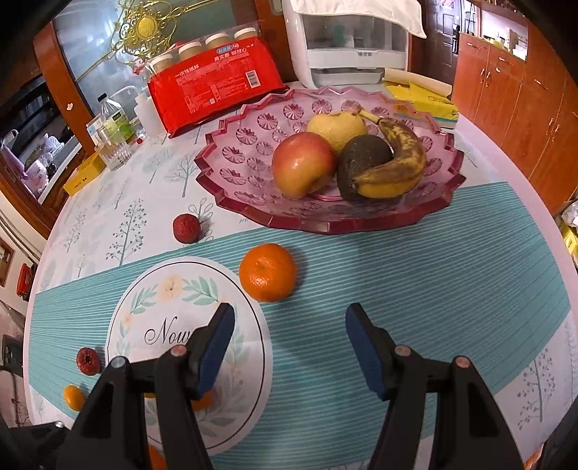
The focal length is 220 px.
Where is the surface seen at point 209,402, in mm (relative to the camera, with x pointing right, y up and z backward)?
(-65, -124, -138)

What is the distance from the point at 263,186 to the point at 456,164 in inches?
7.71

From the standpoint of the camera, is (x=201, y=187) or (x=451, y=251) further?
(x=201, y=187)

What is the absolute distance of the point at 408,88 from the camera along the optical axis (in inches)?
11.00

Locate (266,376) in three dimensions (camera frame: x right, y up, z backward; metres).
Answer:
(-0.018, -0.099, -0.150)

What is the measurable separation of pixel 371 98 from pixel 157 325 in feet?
1.274

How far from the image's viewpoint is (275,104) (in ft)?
0.883

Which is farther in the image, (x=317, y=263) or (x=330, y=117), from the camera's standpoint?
(x=330, y=117)

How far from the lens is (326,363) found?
0.150 meters

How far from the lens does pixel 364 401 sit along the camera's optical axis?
0.129 m

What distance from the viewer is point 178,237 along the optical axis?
0.212 meters

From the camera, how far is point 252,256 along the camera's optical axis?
16.8 cm

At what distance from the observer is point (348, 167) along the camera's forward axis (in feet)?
0.626

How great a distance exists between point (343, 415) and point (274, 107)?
36.1 centimetres

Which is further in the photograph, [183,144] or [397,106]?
[183,144]

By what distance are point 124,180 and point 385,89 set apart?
557mm

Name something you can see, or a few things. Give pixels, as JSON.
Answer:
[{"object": "pink fruit dish", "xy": [231, 188]}]

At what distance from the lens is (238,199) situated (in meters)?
0.162
